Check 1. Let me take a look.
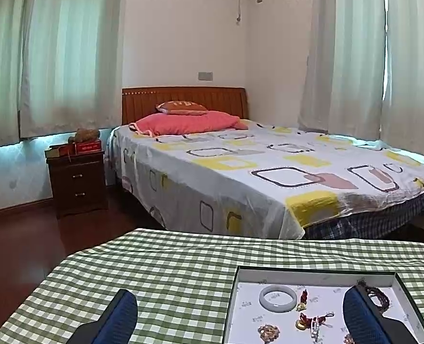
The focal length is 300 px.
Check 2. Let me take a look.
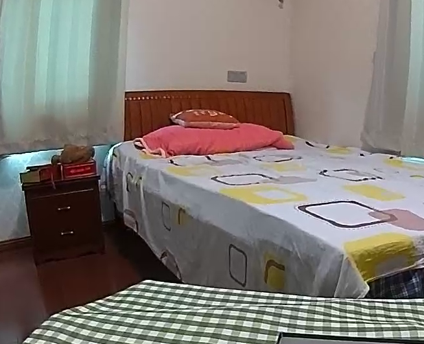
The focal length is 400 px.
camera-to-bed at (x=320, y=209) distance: 3.5 ft
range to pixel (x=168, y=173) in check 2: 5.6 ft
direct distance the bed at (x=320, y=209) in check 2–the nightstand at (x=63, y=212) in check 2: 5.4 ft
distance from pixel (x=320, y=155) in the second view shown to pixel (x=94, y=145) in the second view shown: 4.6 ft
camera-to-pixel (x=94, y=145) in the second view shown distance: 8.2 ft
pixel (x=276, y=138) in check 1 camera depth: 6.8 ft
